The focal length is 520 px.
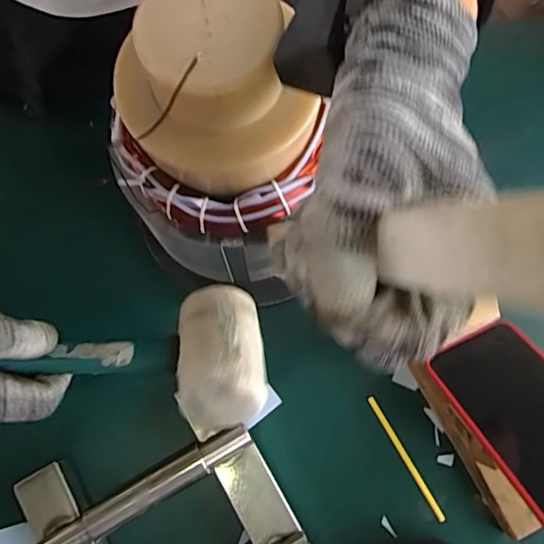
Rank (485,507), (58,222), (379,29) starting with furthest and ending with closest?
(58,222) → (485,507) → (379,29)

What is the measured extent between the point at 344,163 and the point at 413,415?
34.8 centimetres

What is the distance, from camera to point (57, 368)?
28.3 cm

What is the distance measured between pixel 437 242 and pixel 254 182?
203 millimetres

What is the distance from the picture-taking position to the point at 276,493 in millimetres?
405

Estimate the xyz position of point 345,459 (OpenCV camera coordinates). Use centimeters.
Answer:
(6.1, 15.5, 43.5)

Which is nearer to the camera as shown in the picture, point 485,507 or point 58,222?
point 485,507

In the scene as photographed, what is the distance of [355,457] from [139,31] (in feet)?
1.160

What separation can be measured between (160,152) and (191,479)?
245 mm

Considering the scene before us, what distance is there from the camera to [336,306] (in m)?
0.142

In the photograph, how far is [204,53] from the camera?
9.60 inches

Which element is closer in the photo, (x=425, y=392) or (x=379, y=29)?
(x=379, y=29)

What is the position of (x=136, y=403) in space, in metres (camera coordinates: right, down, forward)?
(-0.121, 0.117, 0.466)

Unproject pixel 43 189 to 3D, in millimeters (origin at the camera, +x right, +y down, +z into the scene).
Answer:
(-222, -80, 508)

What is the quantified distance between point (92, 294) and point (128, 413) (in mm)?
117

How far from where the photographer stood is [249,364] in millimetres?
279

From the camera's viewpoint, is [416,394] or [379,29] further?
[416,394]

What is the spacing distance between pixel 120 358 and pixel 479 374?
0.938 feet

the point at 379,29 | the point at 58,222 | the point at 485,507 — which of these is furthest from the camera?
the point at 58,222

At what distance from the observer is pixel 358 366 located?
44.8cm

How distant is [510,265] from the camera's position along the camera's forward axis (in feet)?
0.276

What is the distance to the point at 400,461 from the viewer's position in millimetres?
433

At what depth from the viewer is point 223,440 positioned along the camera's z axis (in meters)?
0.396
